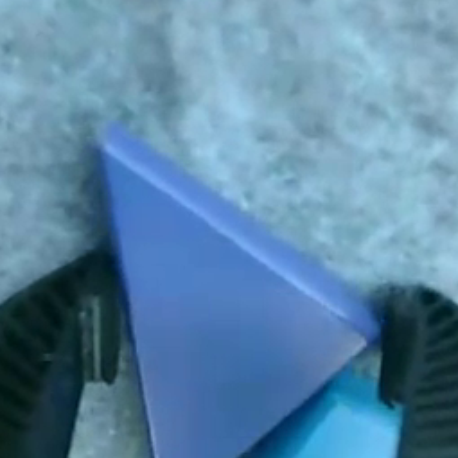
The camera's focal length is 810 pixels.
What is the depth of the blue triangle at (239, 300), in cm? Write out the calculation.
Real size ≈ 2.9 cm
Edges: (129, 320), (343, 282)
Size in the image = √((343 − 129)² + (320 − 282)²) = 217 px
Distance from the camera = focal length × real size ÷ size in the image = 810 × 2.9 ÷ 217 = 10.8 cm
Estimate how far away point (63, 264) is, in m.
0.112
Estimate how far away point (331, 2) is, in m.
0.097
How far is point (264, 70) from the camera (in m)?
0.100
